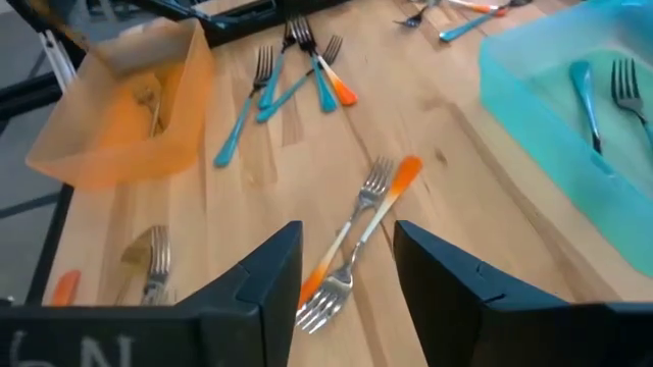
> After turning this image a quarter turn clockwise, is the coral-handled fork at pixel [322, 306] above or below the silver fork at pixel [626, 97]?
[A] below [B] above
[B]
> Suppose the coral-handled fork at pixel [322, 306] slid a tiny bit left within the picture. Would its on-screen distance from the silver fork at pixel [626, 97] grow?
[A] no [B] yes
[B]
